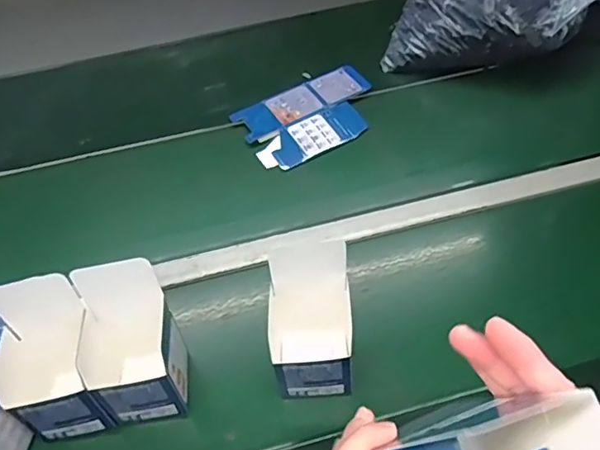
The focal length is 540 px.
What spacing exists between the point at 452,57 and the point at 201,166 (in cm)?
45.8

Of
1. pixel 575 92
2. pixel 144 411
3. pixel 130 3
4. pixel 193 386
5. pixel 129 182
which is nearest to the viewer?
pixel 144 411

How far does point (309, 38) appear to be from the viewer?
1.017m

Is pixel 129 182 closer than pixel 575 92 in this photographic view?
Yes

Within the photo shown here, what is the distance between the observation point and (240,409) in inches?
25.68

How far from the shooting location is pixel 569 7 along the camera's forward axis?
0.830 metres

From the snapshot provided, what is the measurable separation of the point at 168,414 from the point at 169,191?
1.219 ft

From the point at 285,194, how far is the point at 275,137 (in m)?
0.113

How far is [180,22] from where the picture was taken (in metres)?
2.467

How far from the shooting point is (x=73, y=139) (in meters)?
0.905

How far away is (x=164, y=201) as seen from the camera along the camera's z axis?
85.0 centimetres

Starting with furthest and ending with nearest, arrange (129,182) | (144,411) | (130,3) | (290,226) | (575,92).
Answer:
(130,3)
(575,92)
(129,182)
(290,226)
(144,411)

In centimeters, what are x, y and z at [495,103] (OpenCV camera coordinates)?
(34.1, -21.2, 94.4)

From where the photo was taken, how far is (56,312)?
1.833 feet

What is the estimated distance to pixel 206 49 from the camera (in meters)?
1.028

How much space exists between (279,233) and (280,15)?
2192mm

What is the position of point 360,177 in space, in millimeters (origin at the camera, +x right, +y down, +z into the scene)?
(94, -73, 833)

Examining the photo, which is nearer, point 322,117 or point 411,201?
point 411,201

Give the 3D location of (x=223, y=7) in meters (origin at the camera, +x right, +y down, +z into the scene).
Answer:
(-0.361, -1.027, 2.559)

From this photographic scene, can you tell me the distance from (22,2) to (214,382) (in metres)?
2.115

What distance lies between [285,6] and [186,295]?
7.493 ft

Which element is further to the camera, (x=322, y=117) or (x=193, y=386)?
(x=322, y=117)

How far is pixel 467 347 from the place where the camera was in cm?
27.8
